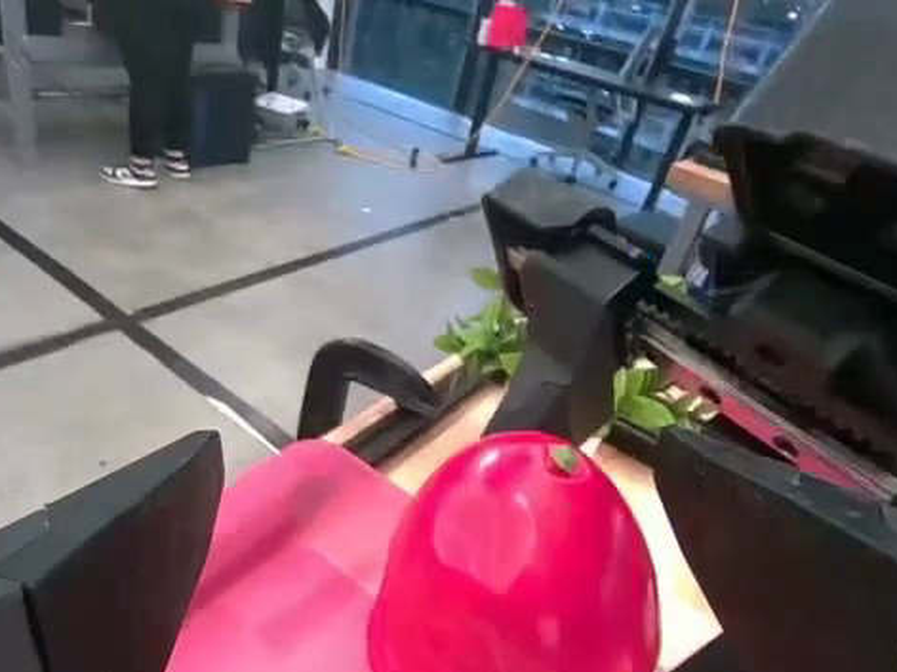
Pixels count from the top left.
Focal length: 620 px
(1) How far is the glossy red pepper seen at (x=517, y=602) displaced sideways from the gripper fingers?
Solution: 1.0 cm to the right
